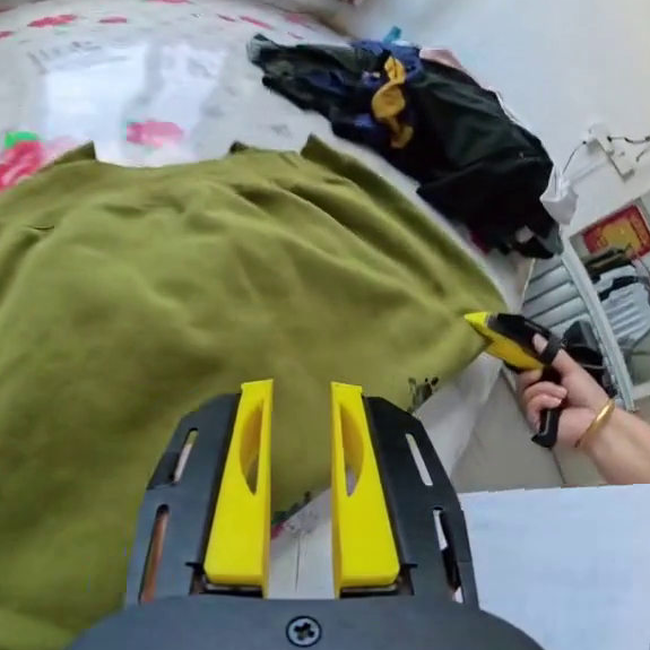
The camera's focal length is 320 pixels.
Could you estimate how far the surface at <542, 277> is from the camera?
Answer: ~213.9 centimeters.
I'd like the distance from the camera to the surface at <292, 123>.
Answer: ~66.7 centimeters.
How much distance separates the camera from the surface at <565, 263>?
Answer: ~201.0 centimeters.
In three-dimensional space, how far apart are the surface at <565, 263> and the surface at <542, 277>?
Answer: ~21.9 centimeters.
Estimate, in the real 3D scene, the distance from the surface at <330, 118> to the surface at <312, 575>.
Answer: ~95.0 centimeters.
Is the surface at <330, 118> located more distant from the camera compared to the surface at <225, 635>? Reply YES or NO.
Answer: YES.
